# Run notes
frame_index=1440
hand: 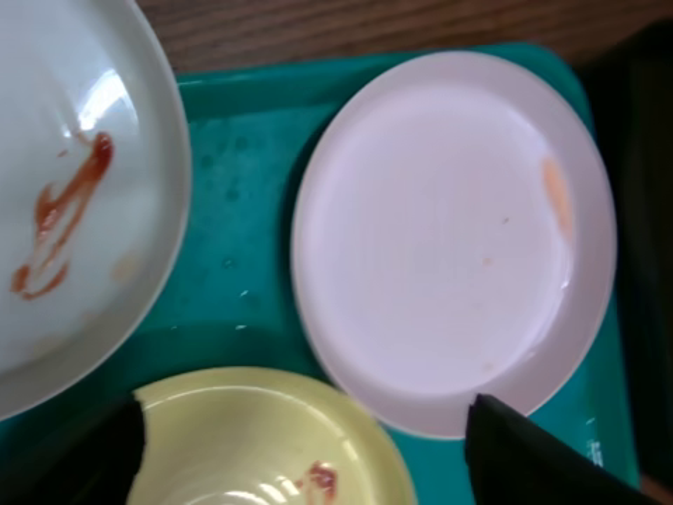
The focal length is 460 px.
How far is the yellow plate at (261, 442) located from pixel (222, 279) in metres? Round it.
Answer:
0.07 m
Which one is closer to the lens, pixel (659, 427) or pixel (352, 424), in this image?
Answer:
pixel (352, 424)
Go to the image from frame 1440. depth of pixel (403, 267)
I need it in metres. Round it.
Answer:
0.23 m
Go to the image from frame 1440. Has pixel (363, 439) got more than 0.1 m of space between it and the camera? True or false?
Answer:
true
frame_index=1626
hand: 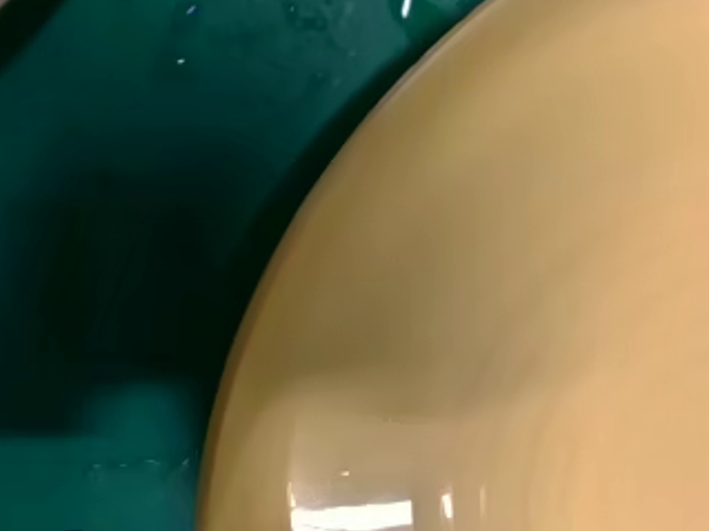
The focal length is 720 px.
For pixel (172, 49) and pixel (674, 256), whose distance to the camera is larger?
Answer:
pixel (674, 256)
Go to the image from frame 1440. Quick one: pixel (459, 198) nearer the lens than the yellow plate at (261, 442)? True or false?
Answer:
false
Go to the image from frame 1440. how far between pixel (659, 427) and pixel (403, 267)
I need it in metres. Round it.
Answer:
0.18 m
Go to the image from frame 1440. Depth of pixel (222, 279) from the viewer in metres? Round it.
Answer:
0.20 m
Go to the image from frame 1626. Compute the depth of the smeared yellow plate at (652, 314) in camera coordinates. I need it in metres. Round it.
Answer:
0.12 m
